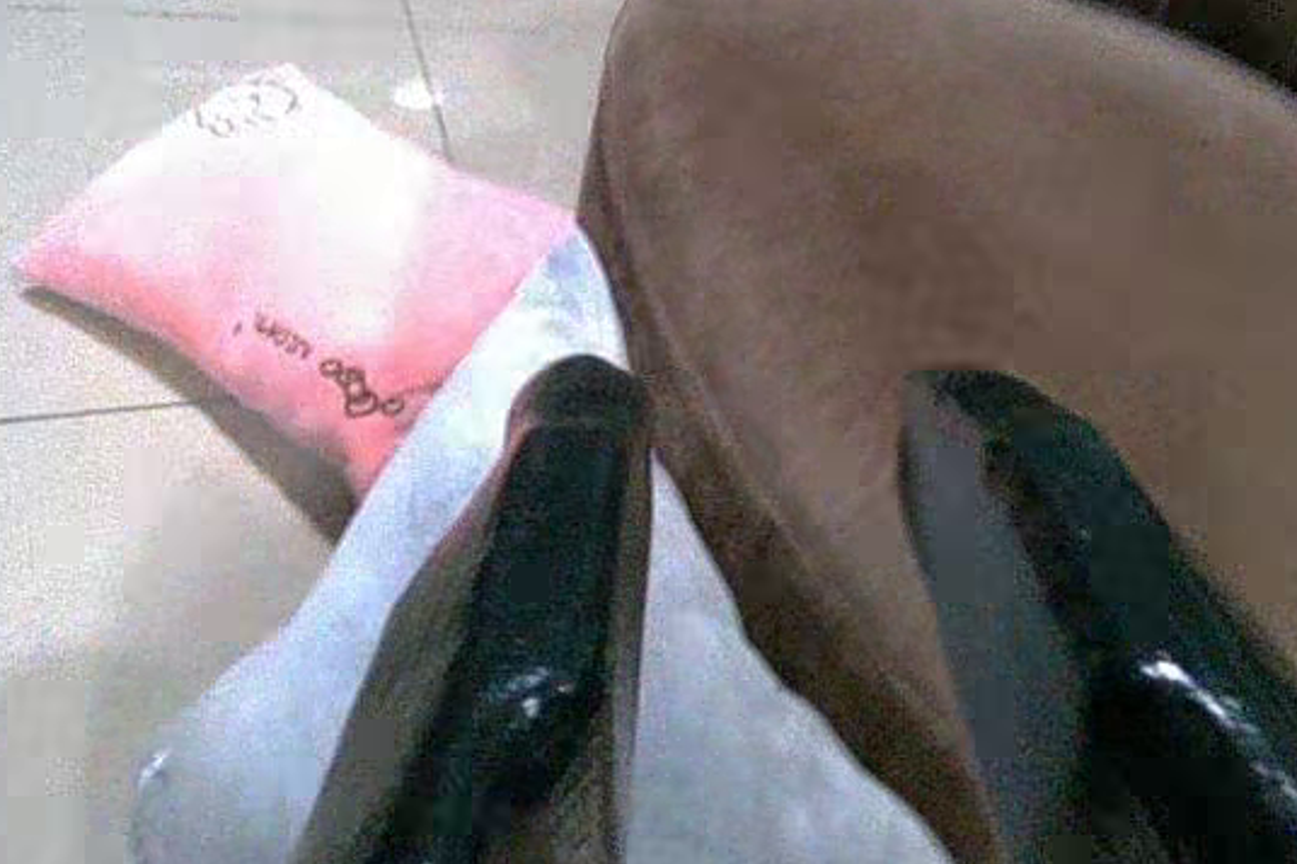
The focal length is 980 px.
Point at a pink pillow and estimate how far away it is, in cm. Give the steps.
Pixel: (277, 235)
Endpoints: (210, 376), (369, 127)
Apparent size = √((369 − 210)² + (376 − 127)²) = 295 px
True size ≈ 20.7 cm
Depth = focal length × true size ÷ apparent size = 980 × 20.7 ÷ 295 = 68.8 cm
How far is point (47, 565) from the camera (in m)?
0.572
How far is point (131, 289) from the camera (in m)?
0.648
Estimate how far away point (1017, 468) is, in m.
0.075
